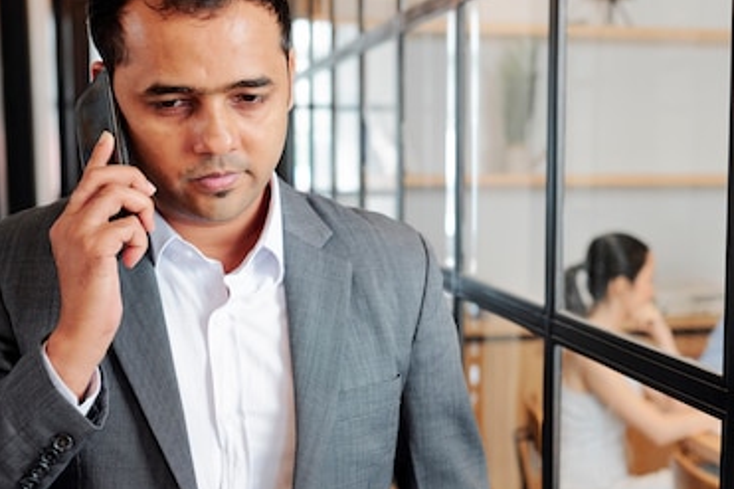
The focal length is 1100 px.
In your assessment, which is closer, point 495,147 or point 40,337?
point 40,337

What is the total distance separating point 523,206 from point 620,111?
4.11 feet

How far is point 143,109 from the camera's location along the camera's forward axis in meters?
1.05

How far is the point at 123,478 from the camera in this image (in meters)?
1.04

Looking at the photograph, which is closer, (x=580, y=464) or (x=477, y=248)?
(x=580, y=464)

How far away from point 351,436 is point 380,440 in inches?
1.6

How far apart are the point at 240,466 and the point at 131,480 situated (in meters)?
0.10

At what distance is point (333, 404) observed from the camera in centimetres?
107

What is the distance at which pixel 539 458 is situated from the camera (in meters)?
2.16

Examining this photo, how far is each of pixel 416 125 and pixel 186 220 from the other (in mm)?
2115

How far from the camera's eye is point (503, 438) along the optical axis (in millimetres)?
2729

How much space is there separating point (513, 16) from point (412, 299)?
1361mm

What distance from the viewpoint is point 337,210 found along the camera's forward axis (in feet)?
3.95

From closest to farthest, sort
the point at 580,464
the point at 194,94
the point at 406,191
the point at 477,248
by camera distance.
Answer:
the point at 194,94 < the point at 580,464 < the point at 477,248 < the point at 406,191

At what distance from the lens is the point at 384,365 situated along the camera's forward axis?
3.64 feet

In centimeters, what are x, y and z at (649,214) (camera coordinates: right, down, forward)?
(94, -10, 359)

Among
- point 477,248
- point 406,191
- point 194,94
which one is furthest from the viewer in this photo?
point 406,191

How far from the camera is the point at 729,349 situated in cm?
125

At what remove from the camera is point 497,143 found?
278 cm

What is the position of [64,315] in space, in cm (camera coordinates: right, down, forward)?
(-26, 6, 98)

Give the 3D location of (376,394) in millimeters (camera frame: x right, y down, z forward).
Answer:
(10, 152, 1101)

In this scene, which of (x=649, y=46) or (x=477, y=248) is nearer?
(x=477, y=248)

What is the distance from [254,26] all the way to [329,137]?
378 cm
